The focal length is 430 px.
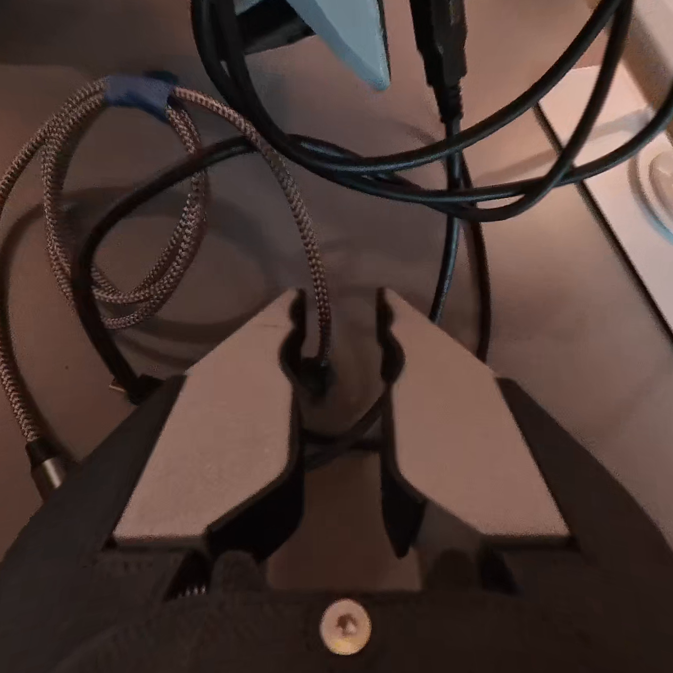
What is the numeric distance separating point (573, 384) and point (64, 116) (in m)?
0.25

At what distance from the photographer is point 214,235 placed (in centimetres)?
18.2

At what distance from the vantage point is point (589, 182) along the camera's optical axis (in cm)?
27.4

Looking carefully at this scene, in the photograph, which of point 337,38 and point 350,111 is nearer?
point 337,38

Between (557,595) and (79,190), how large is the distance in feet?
0.64

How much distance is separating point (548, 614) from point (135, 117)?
216 mm

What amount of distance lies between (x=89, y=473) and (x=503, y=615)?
0.07 meters

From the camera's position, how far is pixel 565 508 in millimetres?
67

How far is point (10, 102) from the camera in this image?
0.17 meters

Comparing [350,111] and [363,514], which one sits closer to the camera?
[363,514]

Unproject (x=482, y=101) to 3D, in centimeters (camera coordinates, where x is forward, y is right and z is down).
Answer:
(26.6, 9.1, -14.8)

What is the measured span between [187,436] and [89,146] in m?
0.15

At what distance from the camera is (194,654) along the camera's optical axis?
4.8 cm

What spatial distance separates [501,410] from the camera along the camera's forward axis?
0.09 metres

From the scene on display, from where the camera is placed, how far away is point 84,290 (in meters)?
0.14

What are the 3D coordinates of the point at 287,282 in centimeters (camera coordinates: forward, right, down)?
(18.7, -2.2, -2.4)

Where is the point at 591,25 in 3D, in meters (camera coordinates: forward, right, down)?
(0.110, 0.066, -0.081)

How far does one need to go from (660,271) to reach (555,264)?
0.09 metres

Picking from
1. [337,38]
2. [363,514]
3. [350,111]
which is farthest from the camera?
[350,111]

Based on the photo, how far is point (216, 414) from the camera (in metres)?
0.09

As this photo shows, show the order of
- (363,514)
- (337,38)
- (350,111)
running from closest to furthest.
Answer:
(337,38) < (363,514) < (350,111)

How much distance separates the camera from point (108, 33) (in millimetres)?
191
